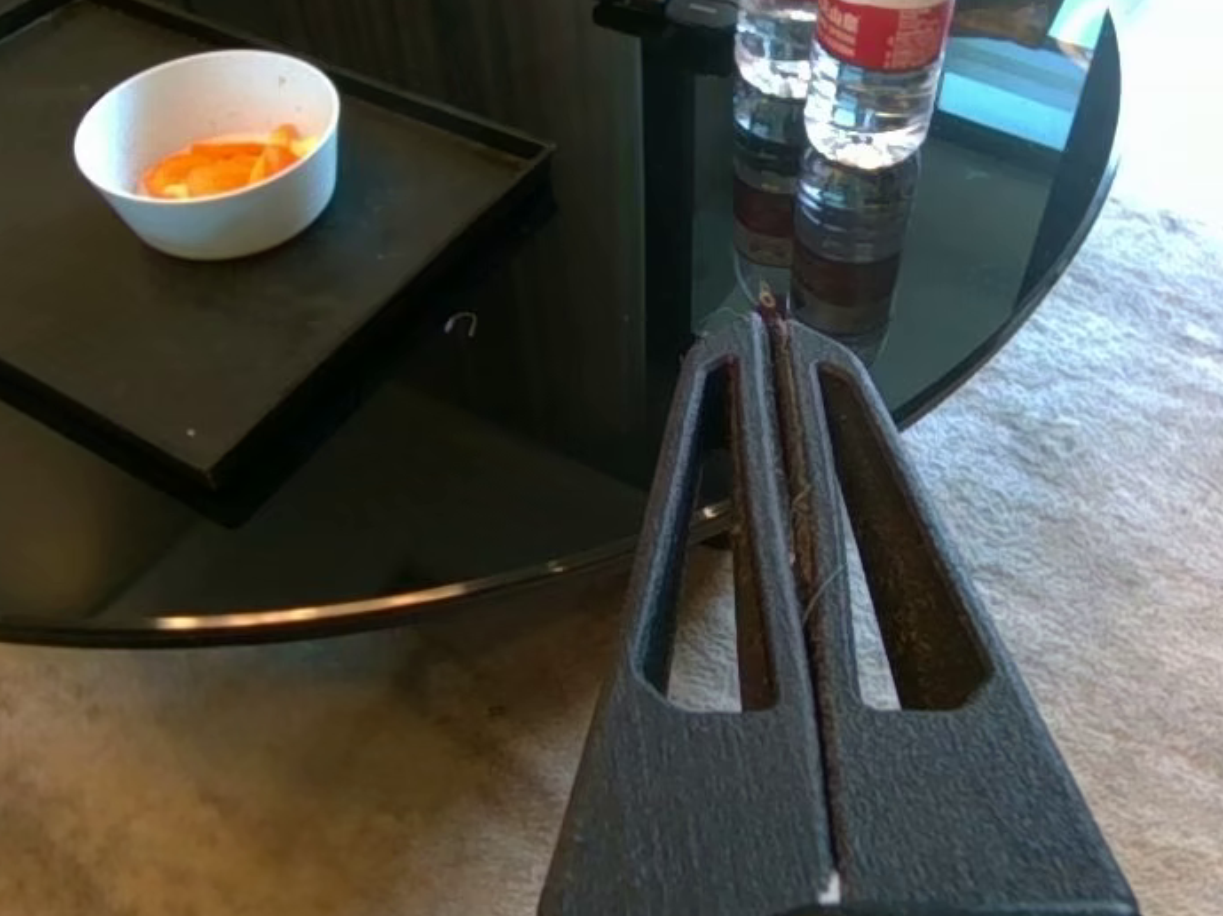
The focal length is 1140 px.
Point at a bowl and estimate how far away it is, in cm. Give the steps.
Location: (229, 93)
Edges: (75, 155), (336, 155)
Apparent span = 336 - 75 = 261 px
Actual span ~ 12.1 cm
Distance from the camera = focal length * actual span / apparent span = 1140 * 12.1 / 261 = 52.9 cm
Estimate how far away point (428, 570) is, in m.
0.423
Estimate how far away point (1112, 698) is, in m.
0.867
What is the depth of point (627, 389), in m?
0.487
